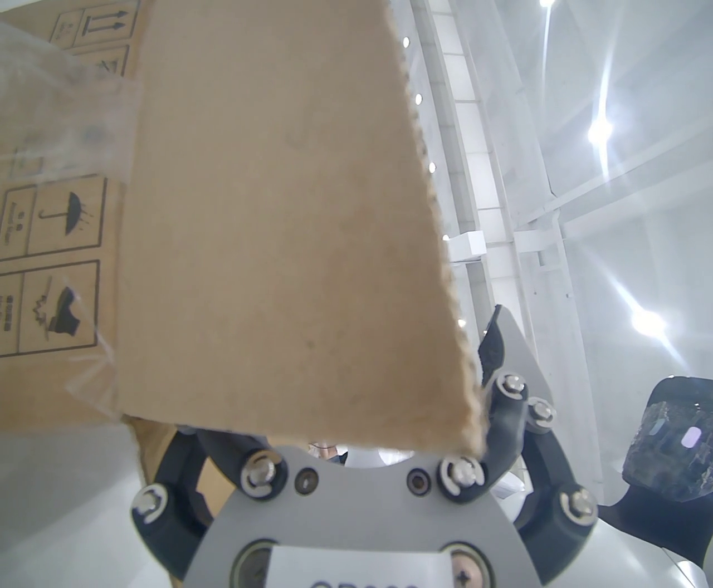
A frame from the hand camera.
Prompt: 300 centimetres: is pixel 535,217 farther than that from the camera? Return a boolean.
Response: true

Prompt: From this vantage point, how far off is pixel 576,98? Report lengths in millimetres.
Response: 3793 millimetres, roughly.

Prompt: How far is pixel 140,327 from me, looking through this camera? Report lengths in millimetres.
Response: Roughly 84 millimetres.

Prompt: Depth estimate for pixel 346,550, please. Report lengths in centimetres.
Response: Maybe 4.7 centimetres.

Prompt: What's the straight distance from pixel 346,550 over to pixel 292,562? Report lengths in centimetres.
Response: Roughly 1.0 centimetres in a straight line.

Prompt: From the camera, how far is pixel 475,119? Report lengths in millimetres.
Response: 5218 millimetres or so.

